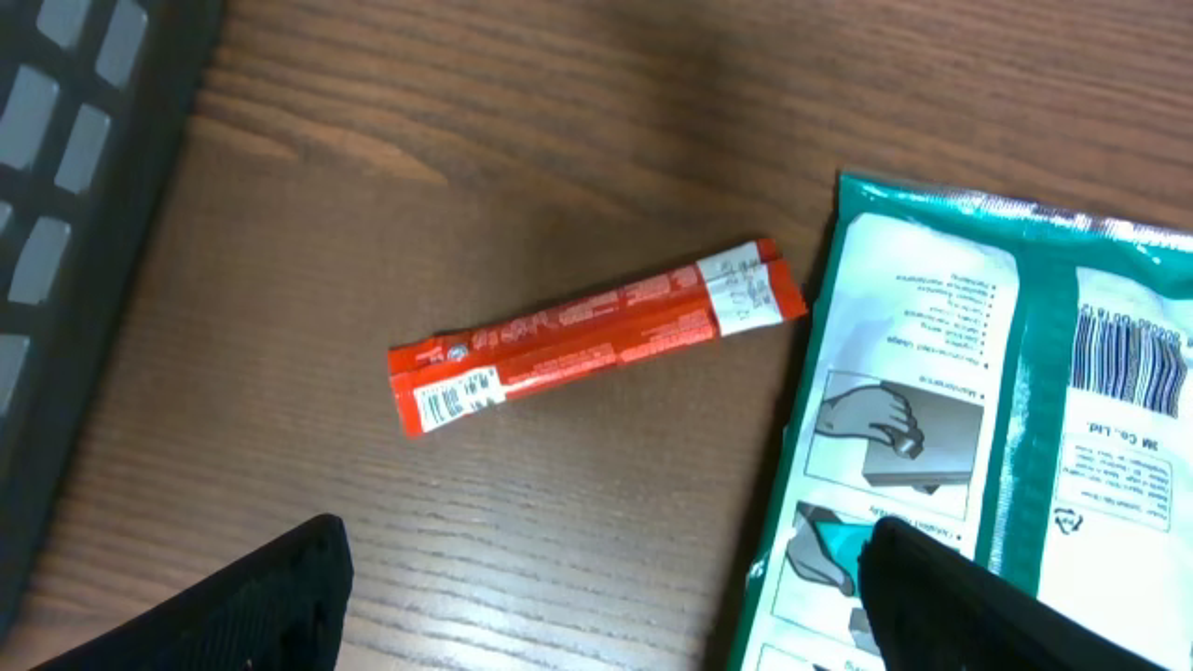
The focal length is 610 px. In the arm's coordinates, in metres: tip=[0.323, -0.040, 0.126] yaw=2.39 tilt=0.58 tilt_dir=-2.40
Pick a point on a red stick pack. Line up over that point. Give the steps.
Red stick pack: pixel (461, 371)
Spot straight below the gripper: (579, 468)
Offset right in the image ≈ -0.045 m
Offset up in the image ≈ 0.036 m
Image right, in the arm's axes = (cos(yaw), sin(yaw)) = (cos(2.39), sin(2.39)) = (-0.731, 0.683)
Image up, in the arm's axes = (-sin(yaw), cos(yaw)) = (-0.683, -0.731)
Move = offset right × image right + offset up × image up = -0.045 × (-0.731, 0.683) + 0.036 × (-0.683, -0.731) = (0.008, -0.057) m
Target = tip + move = (0.323, -0.040) + (0.008, -0.057) = (0.331, -0.097) m
Length of the move = √(0.008² + (-0.057)²) = 0.058 m
Already lined up (within 0.02 m)? 0.058 ≥ 0.02, so no
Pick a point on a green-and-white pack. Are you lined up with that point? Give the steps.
Green-and-white pack: pixel (992, 418)
Spot straight below the gripper: (579, 468)
Offset right in the image ≈ 0.136 m
Offset up in the image ≈ 0.020 m
Image right, in the arm's axes = (cos(yaw), sin(yaw)) = (cos(2.39), sin(2.39)) = (-0.731, 0.683)
Image up, in the arm's axes = (-sin(yaw), cos(yaw)) = (-0.683, -0.731)
Move = offset right × image right + offset up × image up = 0.136 × (-0.731, 0.683) + 0.020 × (-0.683, -0.731) = (-0.113, 0.078) m
Target = tip + move = (0.323, -0.040) + (-0.113, 0.078) = (0.210, 0.038) m
Length of the move = √((-0.113)² + 0.078²) = 0.137 m
Lined up (within 0.02 m)? 0.137 ≥ 0.02, so no
